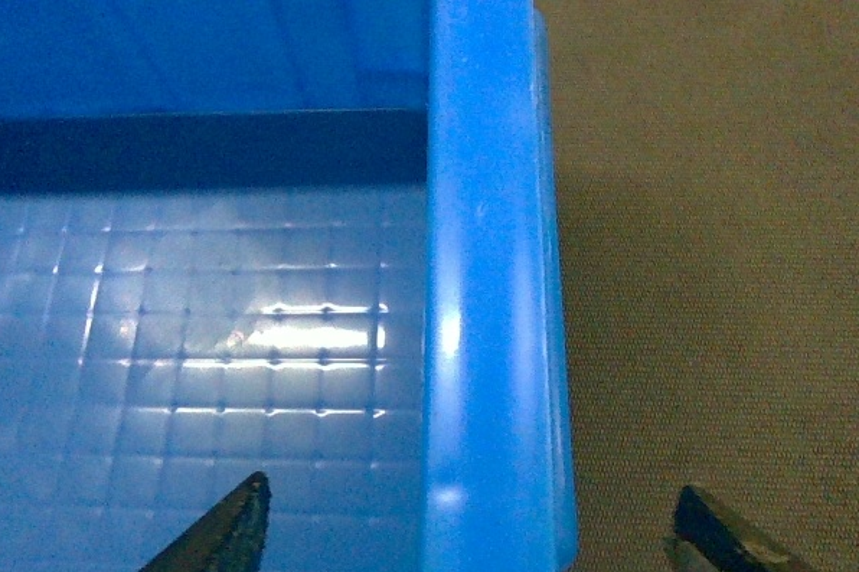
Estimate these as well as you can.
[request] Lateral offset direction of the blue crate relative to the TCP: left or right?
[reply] Left.
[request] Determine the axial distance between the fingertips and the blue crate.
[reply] 16.2 centimetres.
